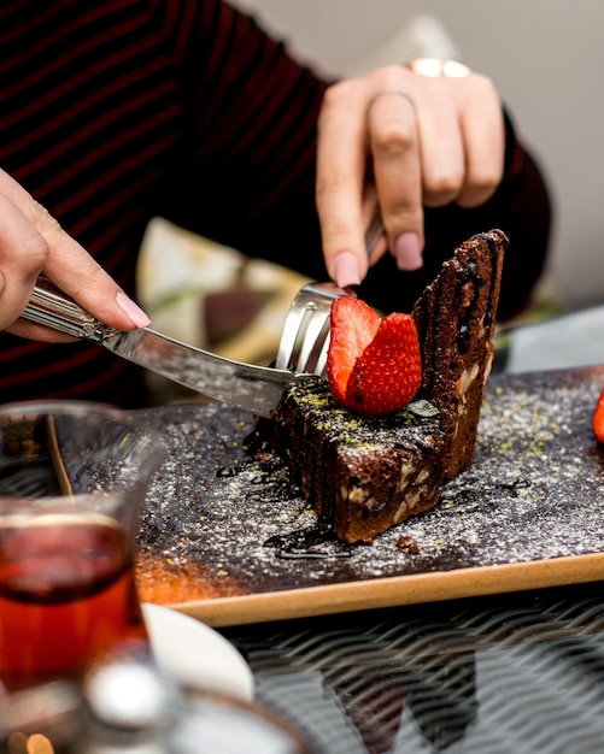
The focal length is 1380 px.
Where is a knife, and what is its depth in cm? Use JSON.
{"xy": [165, 355], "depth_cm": 46.4}
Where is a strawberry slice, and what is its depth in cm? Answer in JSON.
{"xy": [373, 359], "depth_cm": 42.9}
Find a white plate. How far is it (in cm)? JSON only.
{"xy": [197, 653], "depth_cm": 34.4}
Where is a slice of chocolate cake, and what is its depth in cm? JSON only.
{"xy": [400, 440], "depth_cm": 43.5}
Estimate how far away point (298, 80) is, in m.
0.666
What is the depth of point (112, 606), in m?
0.337
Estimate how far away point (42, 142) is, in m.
0.577
